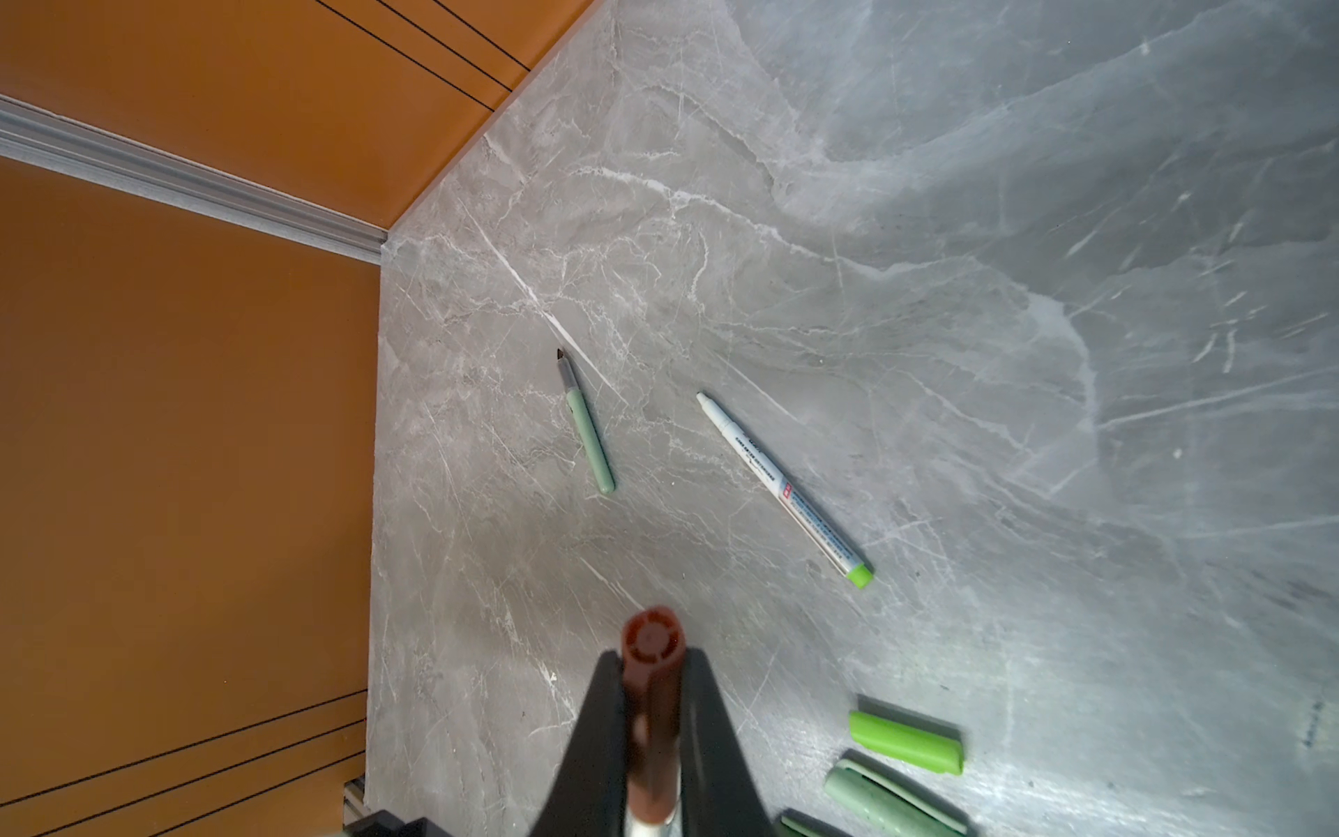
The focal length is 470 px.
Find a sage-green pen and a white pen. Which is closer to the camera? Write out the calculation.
Sage-green pen: pixel (565, 364), depth ≈ 37.0 cm
White pen: pixel (825, 536), depth ≈ 22.3 cm
Comparison: 22.3 < 37.0
Answer: white pen
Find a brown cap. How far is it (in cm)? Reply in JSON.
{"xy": [653, 632], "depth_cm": 8.6}
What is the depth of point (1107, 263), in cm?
17.2
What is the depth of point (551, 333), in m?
0.399
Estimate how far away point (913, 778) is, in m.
0.200
